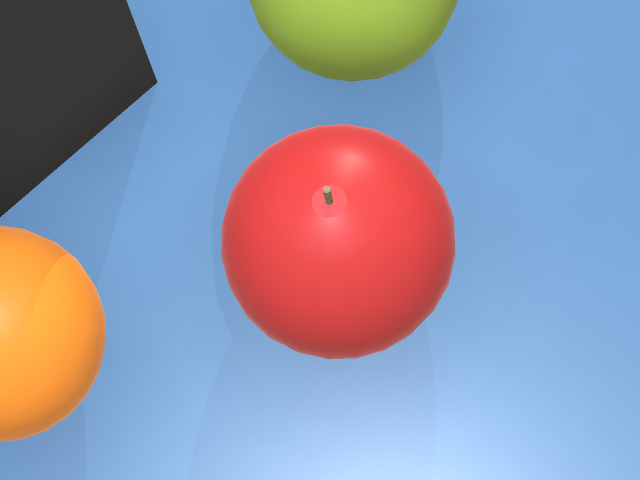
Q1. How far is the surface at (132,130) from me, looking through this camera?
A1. 74.2cm

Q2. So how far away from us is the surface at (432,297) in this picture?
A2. 66.1cm

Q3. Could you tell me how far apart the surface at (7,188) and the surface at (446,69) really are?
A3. 16.9cm

